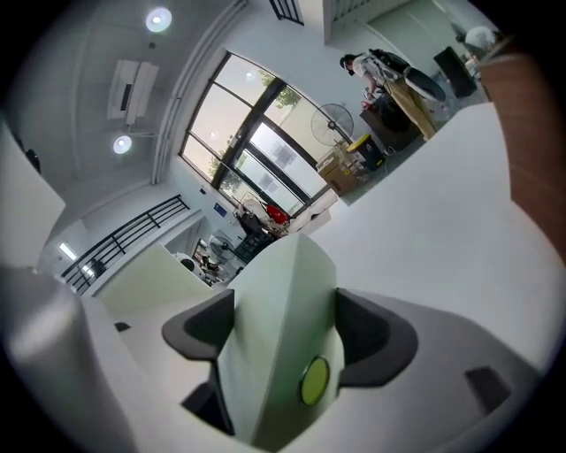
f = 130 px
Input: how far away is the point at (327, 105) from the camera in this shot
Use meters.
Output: I'd estimate 1.918 m.
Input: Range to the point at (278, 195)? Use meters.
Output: Roughly 3.568 m.
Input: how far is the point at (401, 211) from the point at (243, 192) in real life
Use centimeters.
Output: Around 395.4 cm.
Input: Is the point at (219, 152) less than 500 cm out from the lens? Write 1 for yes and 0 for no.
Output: 1
